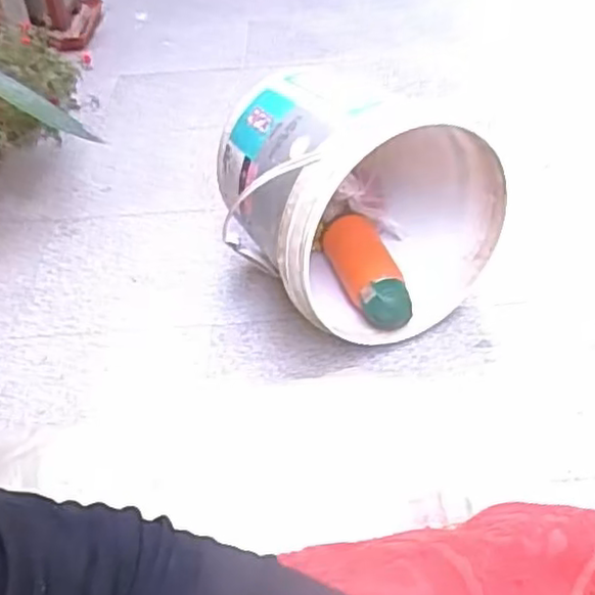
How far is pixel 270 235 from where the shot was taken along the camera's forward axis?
95.3 cm

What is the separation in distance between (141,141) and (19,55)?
0.326 m

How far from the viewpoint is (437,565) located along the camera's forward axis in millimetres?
427

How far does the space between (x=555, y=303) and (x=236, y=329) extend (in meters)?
0.454

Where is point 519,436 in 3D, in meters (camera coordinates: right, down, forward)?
(0.268, 0.167, 0.857)

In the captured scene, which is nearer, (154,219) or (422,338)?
(422,338)

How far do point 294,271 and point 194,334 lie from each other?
0.240 m

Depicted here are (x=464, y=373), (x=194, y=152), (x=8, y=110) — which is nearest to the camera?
(x=464, y=373)

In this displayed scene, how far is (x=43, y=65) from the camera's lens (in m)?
1.206

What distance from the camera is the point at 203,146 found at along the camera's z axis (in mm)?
1457

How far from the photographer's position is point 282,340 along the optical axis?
1003 mm

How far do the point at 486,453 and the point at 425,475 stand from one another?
0.093 m

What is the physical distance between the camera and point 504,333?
97.5cm

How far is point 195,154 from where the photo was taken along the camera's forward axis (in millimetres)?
1432

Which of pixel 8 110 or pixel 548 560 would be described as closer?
pixel 548 560

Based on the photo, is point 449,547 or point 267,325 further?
point 267,325

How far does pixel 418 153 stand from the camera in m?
1.025

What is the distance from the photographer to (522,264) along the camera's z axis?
1.044 meters

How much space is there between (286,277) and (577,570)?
49.2 centimetres

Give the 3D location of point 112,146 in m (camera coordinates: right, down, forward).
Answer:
(-0.368, -0.301, 1.446)

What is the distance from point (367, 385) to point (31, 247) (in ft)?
2.314

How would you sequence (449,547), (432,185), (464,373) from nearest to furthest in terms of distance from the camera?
(449,547), (464,373), (432,185)

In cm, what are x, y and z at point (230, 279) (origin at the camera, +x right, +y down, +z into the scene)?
(-10.2, -2.8, 110.1)
